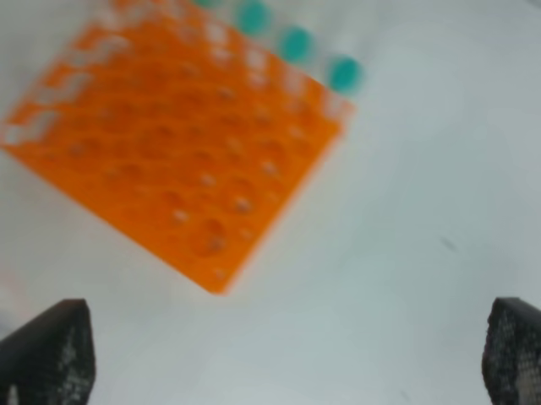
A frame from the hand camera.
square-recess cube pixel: no square-recess cube visible
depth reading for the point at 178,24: 38 cm
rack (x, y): 169,160
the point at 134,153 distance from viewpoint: 36 cm
